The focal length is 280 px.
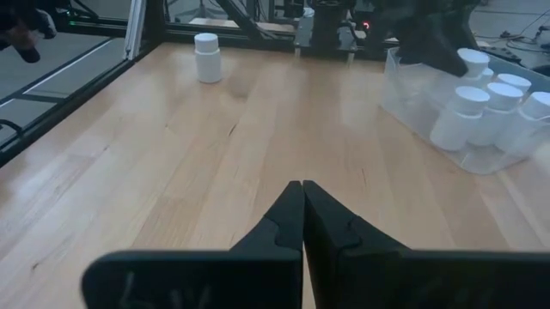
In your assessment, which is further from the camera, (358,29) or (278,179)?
(358,29)

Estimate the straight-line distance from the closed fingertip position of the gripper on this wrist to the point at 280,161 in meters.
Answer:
0.216

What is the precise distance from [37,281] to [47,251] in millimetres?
26

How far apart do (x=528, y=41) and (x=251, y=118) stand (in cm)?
436.2

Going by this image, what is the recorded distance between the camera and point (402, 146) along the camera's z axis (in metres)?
0.355

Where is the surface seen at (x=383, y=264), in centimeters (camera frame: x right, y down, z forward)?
(1.7, 1.8, 4.4)

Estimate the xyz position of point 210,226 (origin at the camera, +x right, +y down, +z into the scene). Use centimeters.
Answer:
(-5.8, 6.6, 25.5)

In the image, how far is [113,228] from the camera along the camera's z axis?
249 millimetres

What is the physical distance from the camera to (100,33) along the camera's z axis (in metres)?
0.610

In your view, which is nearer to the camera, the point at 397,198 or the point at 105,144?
the point at 397,198

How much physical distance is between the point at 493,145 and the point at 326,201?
1.185ft

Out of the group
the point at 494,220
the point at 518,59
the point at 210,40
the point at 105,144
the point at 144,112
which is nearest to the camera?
the point at 494,220

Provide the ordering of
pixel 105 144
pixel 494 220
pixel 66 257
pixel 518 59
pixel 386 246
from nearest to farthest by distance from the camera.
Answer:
pixel 386 246, pixel 66 257, pixel 494 220, pixel 105 144, pixel 518 59

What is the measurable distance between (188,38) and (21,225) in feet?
1.531

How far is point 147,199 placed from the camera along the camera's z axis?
27.5cm

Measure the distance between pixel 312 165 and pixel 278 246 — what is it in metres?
0.265

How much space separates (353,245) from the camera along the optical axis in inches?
2.41

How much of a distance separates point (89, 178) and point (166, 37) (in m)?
0.411

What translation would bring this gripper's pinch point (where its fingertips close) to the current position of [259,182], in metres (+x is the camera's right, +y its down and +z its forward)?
(-0.026, 0.012, 0.189)

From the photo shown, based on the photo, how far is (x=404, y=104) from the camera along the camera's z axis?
1.272 feet

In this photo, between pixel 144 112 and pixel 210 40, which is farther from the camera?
pixel 210 40

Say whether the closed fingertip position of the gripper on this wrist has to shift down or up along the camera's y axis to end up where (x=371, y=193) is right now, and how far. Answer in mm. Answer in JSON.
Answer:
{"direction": "down", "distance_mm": 23}

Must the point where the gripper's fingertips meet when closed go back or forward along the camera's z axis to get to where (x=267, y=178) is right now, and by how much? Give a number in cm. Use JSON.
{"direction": "forward", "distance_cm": 19.3}

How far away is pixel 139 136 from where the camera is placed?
13.80 inches

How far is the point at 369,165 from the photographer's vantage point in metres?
0.326

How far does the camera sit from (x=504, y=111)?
1.073ft

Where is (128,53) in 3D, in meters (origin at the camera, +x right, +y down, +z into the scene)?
(-0.274, -0.189, 0.524)
